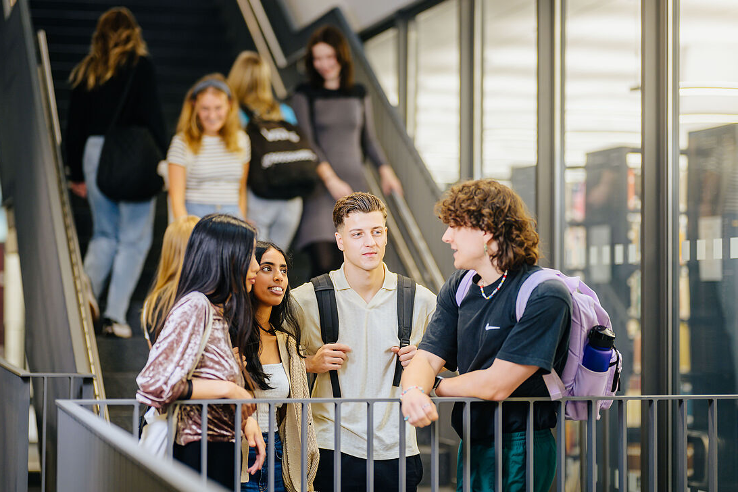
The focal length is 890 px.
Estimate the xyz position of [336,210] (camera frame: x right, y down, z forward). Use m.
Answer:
(-0.12, -0.14, 3.44)

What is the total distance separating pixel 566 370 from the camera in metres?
3.06

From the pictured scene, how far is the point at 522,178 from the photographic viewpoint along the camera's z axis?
7247 millimetres

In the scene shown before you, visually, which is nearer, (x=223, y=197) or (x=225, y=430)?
(x=225, y=430)

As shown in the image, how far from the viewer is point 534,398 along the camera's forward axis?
299cm

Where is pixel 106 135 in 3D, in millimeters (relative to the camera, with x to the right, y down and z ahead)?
(-1784, -751, 6027)

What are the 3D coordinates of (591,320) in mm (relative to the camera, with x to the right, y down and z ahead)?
(747, 249, 2975)

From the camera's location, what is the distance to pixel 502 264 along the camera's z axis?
9.75 feet

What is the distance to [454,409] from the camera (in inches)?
123

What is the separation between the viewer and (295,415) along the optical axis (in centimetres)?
321

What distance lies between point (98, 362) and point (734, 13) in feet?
13.6

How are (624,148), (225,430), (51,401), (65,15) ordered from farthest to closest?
(65,15)
(624,148)
(51,401)
(225,430)

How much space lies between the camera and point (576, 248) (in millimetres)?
6436

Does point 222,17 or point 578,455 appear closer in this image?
point 578,455

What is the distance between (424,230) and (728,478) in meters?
2.81

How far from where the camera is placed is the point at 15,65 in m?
6.45

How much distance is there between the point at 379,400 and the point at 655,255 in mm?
2980

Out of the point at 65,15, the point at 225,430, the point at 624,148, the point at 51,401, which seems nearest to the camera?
the point at 225,430

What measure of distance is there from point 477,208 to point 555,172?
3.94m

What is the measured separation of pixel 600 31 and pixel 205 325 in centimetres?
434

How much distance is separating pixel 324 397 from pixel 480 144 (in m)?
5.15

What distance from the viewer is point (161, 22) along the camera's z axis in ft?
33.6

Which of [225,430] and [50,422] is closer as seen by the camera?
[225,430]
